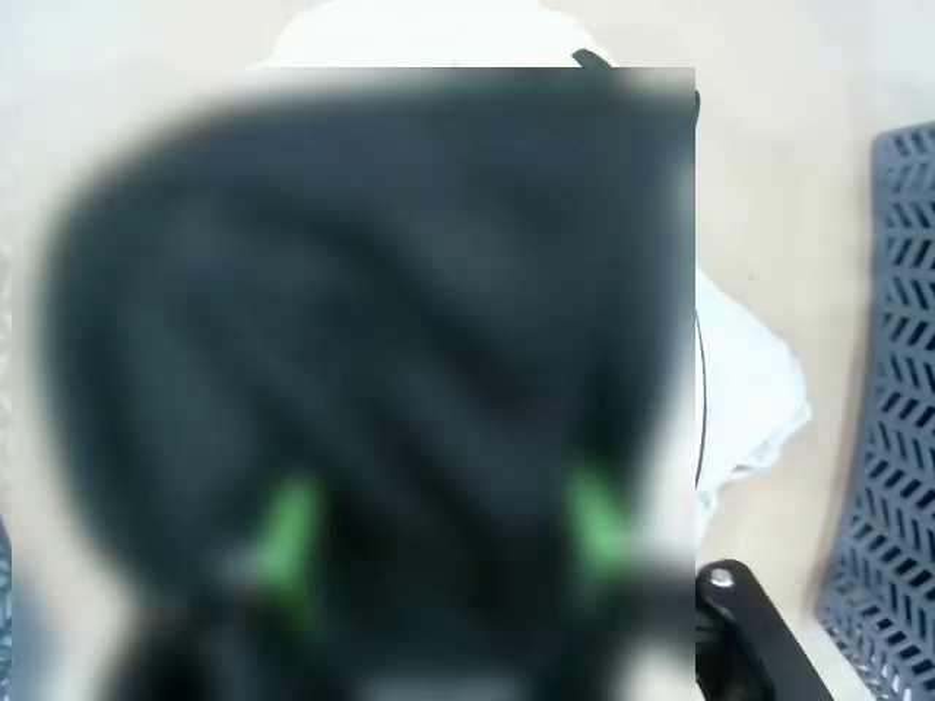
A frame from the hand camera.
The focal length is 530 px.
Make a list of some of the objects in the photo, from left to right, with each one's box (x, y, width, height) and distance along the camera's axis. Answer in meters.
- white cloth: [695, 270, 116, 276], 0.158 m
- gray plastic basket: [818, 123, 117, 578], 0.186 m

